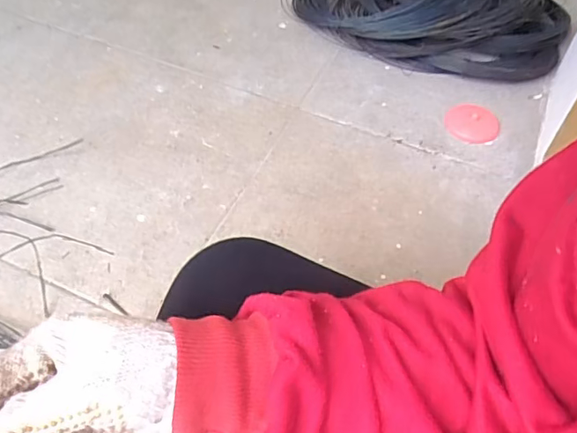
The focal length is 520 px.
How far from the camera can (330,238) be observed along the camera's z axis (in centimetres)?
63.9

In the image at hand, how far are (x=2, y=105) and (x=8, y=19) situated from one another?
0.214 m

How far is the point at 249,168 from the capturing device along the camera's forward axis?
69.6 cm

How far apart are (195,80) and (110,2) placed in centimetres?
24.3

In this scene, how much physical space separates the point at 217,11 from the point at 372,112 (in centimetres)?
33.4

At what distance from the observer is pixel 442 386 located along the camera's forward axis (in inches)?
11.50

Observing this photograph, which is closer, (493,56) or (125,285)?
(125,285)

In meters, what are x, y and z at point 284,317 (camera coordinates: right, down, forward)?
(-0.002, 0.053, 0.279)

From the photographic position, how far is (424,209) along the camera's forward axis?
672 millimetres

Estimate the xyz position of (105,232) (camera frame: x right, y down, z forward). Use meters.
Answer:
(-0.218, 0.019, 0.627)

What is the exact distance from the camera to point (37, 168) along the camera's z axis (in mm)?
680

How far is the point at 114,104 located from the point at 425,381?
0.618 meters

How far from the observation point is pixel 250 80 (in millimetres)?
792

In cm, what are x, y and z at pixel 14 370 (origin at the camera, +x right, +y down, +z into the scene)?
(-12.9, 7.2, 25.1)

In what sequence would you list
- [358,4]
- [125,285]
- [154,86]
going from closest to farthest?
[125,285], [154,86], [358,4]

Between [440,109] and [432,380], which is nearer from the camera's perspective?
[432,380]

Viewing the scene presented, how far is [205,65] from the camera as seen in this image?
80.6 cm

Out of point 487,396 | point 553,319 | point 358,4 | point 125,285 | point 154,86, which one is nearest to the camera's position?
point 553,319

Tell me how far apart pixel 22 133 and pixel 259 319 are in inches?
22.68

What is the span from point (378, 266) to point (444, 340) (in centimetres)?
31.4

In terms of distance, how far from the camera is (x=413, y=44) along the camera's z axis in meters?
0.793

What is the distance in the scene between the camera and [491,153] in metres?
0.734

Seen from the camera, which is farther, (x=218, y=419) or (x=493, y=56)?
(x=493, y=56)
